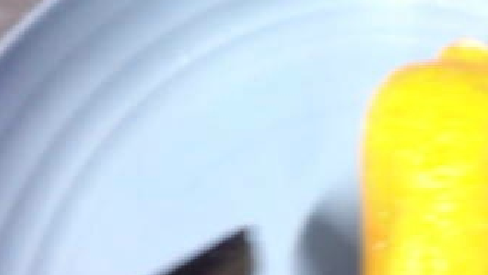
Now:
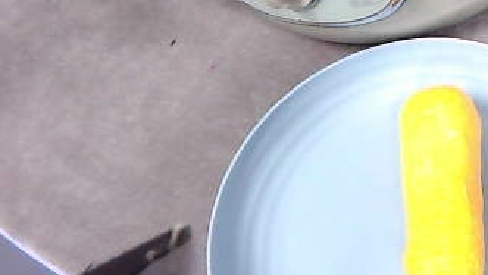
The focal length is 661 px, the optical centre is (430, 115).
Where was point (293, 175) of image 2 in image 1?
[80, 197]
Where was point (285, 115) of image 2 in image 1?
[54, 46]
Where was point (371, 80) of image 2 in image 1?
out of view
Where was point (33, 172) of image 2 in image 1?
out of view
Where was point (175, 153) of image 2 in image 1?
out of view
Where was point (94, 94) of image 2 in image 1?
out of view
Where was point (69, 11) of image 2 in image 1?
out of view
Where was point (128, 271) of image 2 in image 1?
on the gripper
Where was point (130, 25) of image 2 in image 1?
out of view
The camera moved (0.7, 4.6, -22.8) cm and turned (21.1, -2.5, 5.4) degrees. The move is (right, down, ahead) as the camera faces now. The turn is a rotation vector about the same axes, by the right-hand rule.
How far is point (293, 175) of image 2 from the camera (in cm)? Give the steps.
Match in image 1: (80, 197)
Lens distortion: small
Without the rotation = (80, 197) rotated by (-21.1, 2.5, -5.4) degrees = (95, 501)
Parallax in y = 501 - 175 = 326 px
Pixels from centre = 501 - 115 = 386 px
Depth = (focal length * move down - pixels from centre * move ahead) / parallax = (661 * 4.6 - 386 * (-22.8)) / 326 = (3040.6 - (-8800.8)) / 326 = 11841.4 / 326 = 36.3 cm
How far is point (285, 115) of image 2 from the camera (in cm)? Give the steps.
Match in image 1: (54, 46)
Lens distortion: small
Without the rotation = (54, 46) rotated by (-21.1, 2.5, -5.4) degrees = (84, 328)
Parallax in y = 328 - 115 = 213 px
Pixels from centre = 328 - 115 = 213 px
Depth = (focal length * move down - pixels from centre * move ahead) / parallax = (661 * 4.6 - 213 * (-22.8)) / 213 = (3040.6 - (-4856.4)) / 213 = 7897 / 213 = 37.1 cm
